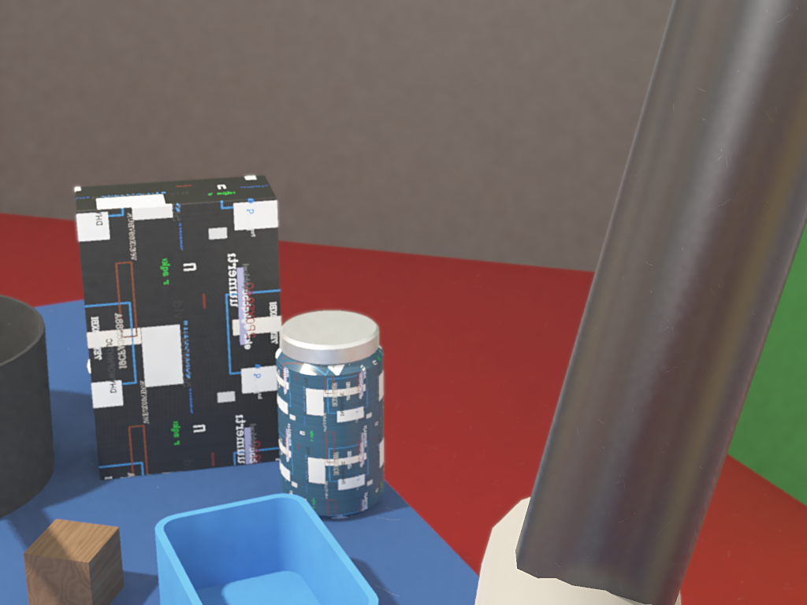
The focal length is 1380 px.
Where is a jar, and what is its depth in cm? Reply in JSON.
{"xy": [331, 412], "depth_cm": 95.2}
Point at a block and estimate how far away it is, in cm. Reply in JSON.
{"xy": [74, 565], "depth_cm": 85.4}
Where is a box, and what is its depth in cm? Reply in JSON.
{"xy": [181, 323], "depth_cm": 101.4}
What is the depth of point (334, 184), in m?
3.396
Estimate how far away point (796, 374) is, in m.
2.188
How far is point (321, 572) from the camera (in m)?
0.869
